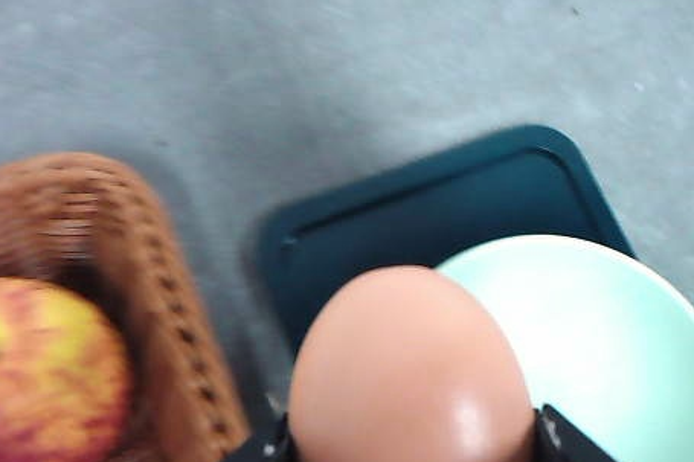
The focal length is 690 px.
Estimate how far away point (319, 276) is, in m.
0.313
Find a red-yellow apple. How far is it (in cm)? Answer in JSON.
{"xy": [25, 374], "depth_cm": 21.3}
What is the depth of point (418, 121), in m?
0.348
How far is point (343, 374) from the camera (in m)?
0.111
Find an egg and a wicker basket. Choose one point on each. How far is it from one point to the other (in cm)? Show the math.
Egg: pixel (411, 417), depth ≈ 10.7 cm
Wicker basket: pixel (69, 218), depth ≈ 26.3 cm
Gap across the image ≈ 13.7 cm
Depth gap = 26.3 − 10.7 = 15.6 cm
Straight-line distance = √(gap across the image² + depth gap²) = √(13.7² + 15.6²) = 20.8 cm
